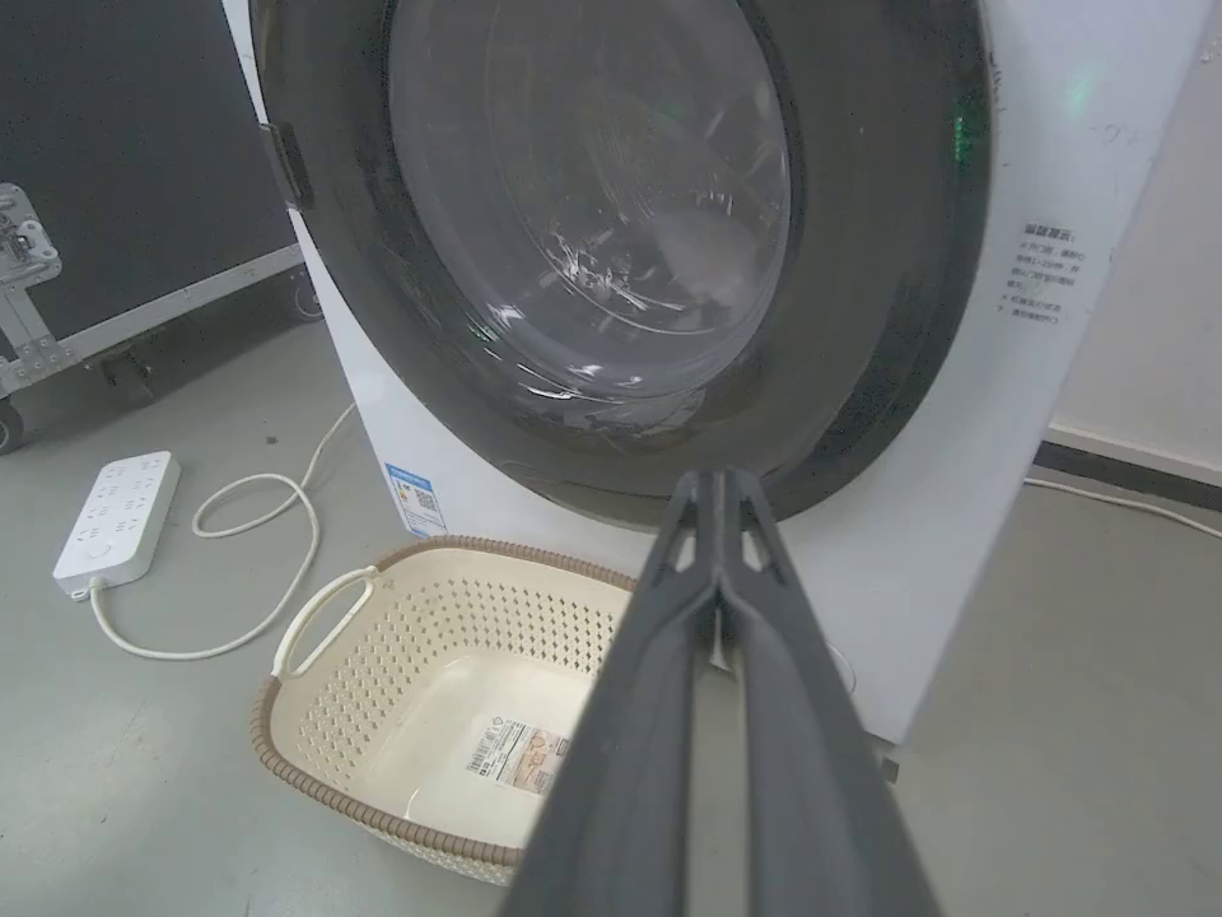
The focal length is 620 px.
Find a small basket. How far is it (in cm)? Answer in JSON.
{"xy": [415, 724], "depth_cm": 59.8}
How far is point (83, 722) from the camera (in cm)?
59.5
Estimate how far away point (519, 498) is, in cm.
60.9
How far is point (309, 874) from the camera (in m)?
0.501
